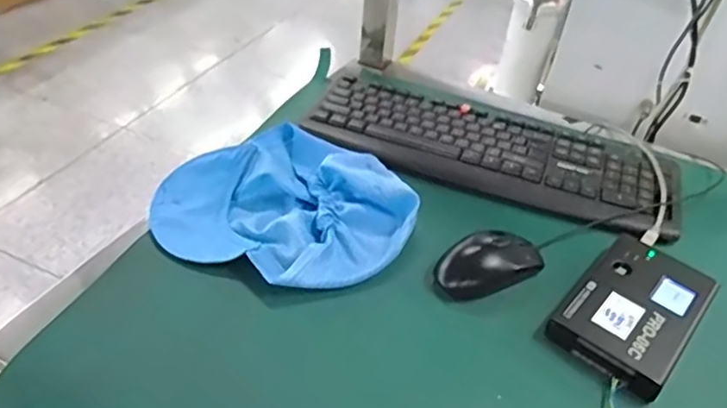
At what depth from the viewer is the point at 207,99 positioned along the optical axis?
2318mm

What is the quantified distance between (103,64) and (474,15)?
63.47 inches

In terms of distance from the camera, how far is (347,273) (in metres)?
0.562

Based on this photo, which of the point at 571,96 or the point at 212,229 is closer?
the point at 212,229

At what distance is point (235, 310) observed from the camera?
54.0 centimetres

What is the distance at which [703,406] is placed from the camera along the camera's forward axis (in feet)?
1.592

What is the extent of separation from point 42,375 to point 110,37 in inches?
83.98

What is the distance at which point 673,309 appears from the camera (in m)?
0.538

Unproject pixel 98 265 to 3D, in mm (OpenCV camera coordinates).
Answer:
(-243, 56, 558)

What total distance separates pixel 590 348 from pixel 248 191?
36.0 centimetres

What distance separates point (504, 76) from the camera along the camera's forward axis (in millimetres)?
2078

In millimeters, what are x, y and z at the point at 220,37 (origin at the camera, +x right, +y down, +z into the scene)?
(-580, -674, 2475)

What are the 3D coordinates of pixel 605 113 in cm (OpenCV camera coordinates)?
(37.0, -13.8, 92.6)

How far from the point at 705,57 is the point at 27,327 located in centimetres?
86.5

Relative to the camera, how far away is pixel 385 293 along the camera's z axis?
0.556 metres

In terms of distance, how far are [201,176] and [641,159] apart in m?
0.507

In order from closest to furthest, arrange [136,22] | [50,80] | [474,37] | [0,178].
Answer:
[0,178], [50,80], [136,22], [474,37]

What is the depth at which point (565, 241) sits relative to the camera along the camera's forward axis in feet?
2.024

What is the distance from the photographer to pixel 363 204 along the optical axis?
24.49 inches

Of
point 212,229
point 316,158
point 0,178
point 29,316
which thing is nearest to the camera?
point 29,316

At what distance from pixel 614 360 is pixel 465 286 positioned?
0.140 metres

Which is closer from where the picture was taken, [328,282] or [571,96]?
[328,282]

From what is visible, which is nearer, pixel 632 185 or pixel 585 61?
pixel 632 185
